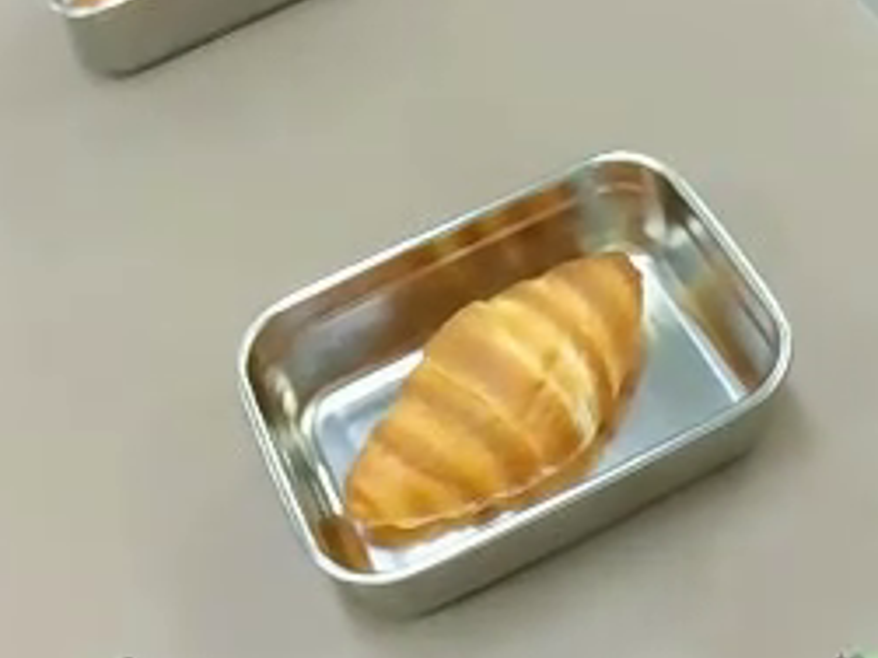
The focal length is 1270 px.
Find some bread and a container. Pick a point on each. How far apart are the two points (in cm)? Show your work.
Bread: at (508, 407), depth ≈ 45.3 cm
Container: at (327, 355), depth ≈ 50.2 cm
Difference in the image plane ≈ 7.0 cm
Depth difference = 50.2 - 45.3 = 4.9 cm
Straight-line distance = sqrt(difference in the image plane^2 + depth difference^2) = sqrt(7.0^2 + 4.9^2) = 8.5 cm
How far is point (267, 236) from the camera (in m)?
0.573
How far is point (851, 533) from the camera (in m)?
0.435
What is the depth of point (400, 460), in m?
0.459
